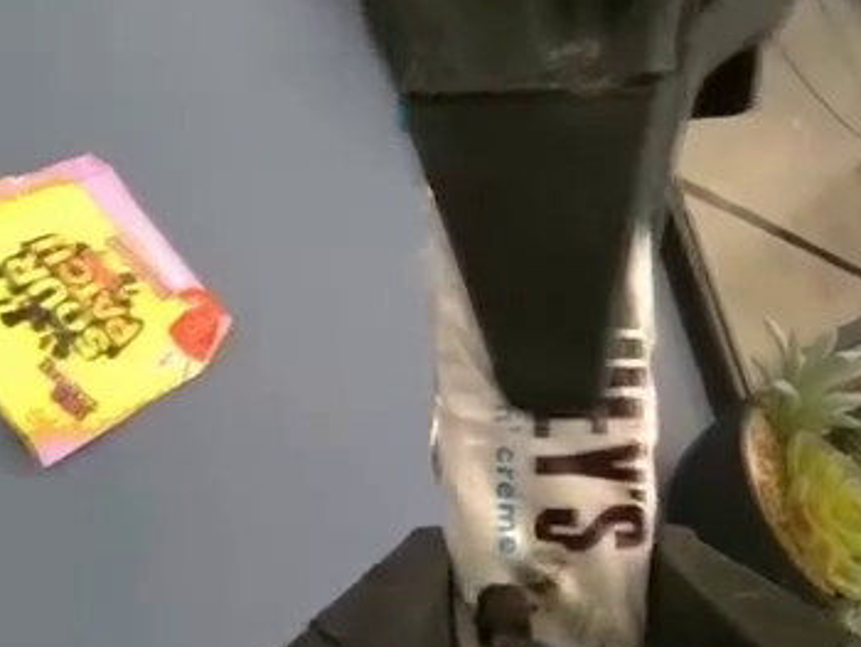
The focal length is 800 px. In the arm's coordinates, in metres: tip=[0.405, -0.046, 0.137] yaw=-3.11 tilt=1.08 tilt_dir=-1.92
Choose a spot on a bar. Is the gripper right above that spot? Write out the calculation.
Bar: pixel (539, 429)
Where the gripper would land: (549, 555)
Offset right in the picture ≈ -0.017 m
Offset up in the picture ≈ 0.005 m
Picture right, in the arm's axes = (cos(yaw), sin(yaw)) = (cos(-3.11), sin(-3.11)) = (-1.000, -0.032)
Picture up, in the arm's axes = (-sin(yaw), cos(yaw)) = (0.032, -1.000)
Move = offset right × picture right + offset up × picture up = -0.017 × (-1.000, -0.032) + 0.005 × (0.032, -1.000) = (0.017, -0.004) m
Goal = tip + move = (0.405, -0.046) + (0.017, -0.004) = (0.422, -0.050) m
Distance to move = √(0.017² + (-0.004)²) = 0.017 m
Lined up (within 0.02 m)? 0.017 < 0.02, so yes
